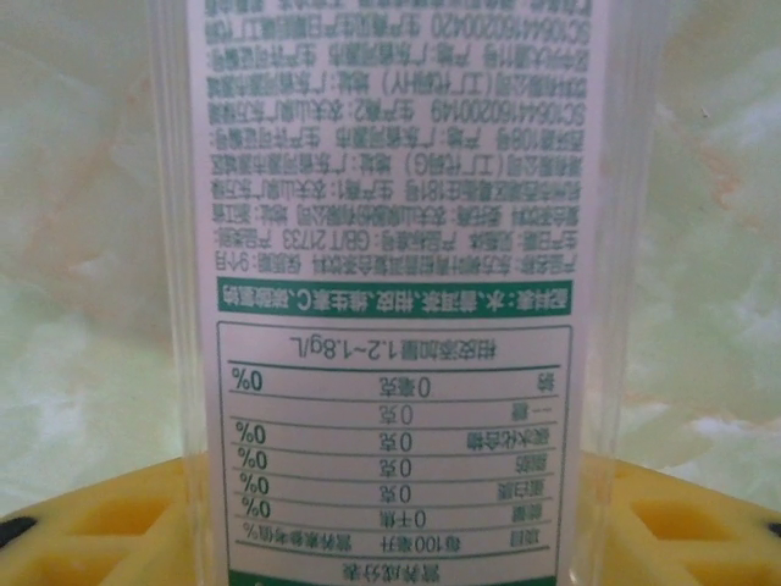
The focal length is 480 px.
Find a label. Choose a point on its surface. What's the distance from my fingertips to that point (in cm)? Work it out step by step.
Where the fingertips would meet: pixel (396, 442), depth ≈ 9.5 cm
Label: pixel (397, 151), depth ≈ 5.3 cm
Ahead = object depth - fingertip depth = 5.3 - 9.5 = -4.2 cm
Right of the fingertips ≈ 0.0 cm
Down from the fingertips ≈ -4.5 cm
Total distance = sqrt(ahead^2 + right^2 + down^2) = sqrt((-4.2)^2 + 0.0^2 + (-4.5)^2) = 6.2 cm
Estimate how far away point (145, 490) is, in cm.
7.2
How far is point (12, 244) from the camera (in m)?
0.106
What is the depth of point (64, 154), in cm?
10.4
